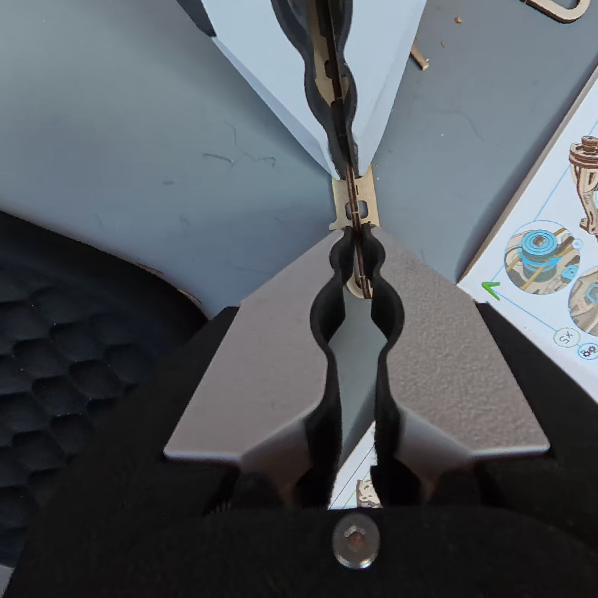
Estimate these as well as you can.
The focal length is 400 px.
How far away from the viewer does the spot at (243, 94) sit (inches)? 6.3 inches
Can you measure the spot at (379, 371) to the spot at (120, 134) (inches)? 6.0 inches
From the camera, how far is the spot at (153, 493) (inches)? 2.6 inches
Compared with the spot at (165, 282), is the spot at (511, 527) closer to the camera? yes
